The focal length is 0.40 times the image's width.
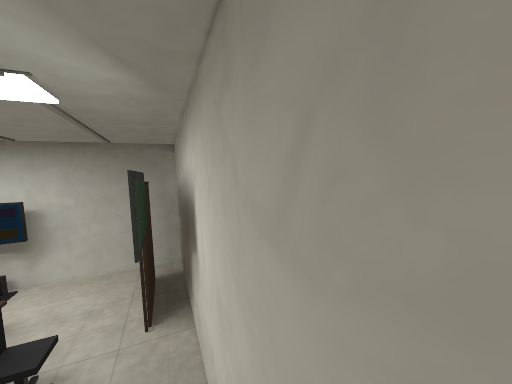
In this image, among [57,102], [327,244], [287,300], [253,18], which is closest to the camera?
[327,244]

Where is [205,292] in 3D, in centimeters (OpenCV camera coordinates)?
(-49.4, 98.3, 209.7)

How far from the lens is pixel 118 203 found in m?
5.13

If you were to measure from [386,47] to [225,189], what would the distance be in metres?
0.95

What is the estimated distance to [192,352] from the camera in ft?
9.07

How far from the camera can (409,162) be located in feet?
0.94

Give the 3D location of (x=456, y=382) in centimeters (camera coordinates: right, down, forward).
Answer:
(23.8, 22.7, 25.5)

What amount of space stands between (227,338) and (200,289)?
120.1 cm

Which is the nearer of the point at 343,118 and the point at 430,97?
the point at 430,97

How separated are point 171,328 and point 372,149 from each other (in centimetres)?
385.3

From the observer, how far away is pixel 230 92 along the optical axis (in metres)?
0.98

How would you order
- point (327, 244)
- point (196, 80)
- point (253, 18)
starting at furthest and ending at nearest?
point (196, 80), point (253, 18), point (327, 244)

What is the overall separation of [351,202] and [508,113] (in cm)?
21.3

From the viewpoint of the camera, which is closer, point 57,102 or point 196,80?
point 196,80

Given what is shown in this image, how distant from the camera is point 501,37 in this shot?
0.20m

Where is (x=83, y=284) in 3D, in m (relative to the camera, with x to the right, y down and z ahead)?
(-3.740, 2.006, 4.647)

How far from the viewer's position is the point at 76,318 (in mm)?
3516

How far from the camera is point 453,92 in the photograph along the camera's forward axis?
0.24 meters

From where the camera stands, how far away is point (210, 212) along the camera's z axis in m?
1.60

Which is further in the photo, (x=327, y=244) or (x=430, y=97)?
(x=327, y=244)

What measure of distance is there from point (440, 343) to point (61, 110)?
3568 millimetres

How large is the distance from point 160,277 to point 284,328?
501.4 cm

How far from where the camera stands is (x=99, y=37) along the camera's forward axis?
49.83 inches
